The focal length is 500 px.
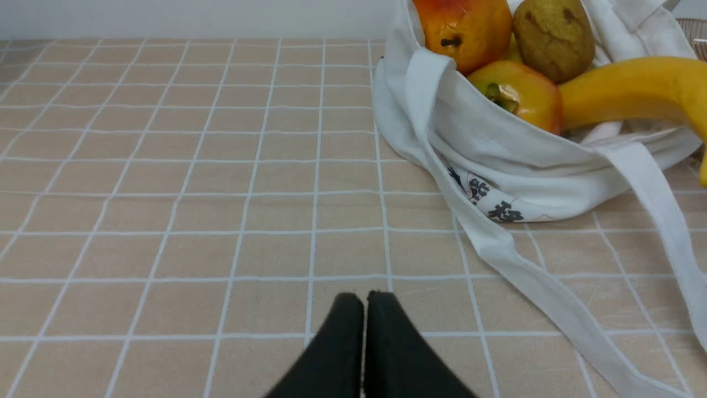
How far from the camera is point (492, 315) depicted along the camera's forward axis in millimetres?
275

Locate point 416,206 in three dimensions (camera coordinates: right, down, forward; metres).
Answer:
(0.042, 0.001, 0.340)

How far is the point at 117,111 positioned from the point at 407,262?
27.9 cm

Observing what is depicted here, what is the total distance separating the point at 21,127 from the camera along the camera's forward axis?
0.392m

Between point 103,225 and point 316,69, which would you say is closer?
point 103,225

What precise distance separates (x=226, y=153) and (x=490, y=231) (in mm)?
206

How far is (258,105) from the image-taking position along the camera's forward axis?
0.431 m

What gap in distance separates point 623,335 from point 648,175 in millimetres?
86

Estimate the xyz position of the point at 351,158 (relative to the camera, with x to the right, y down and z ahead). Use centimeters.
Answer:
(-0.4, -3.6, 37.9)

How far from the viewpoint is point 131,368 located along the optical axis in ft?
0.802

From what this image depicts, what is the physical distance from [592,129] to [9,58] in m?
0.520

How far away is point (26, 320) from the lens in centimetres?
26.3

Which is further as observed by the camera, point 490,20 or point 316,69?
point 316,69

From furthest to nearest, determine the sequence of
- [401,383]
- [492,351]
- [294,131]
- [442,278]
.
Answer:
[294,131]
[442,278]
[492,351]
[401,383]

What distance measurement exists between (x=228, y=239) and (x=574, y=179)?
216 millimetres

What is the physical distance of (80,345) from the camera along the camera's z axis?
0.253 m

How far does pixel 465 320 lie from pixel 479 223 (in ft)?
0.178

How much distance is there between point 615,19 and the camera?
0.364 meters

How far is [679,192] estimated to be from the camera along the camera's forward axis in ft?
1.187

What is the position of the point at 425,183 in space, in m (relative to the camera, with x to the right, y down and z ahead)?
(0.050, -0.015, 0.358)

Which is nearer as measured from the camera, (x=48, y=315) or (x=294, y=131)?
(x=48, y=315)

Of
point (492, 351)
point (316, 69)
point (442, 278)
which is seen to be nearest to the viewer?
point (492, 351)

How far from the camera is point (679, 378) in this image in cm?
25.0
